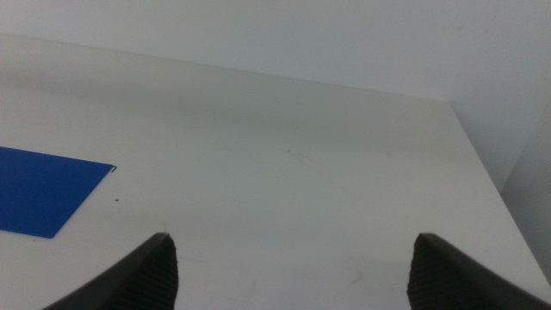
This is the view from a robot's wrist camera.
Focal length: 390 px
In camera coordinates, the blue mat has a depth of 13 inches.
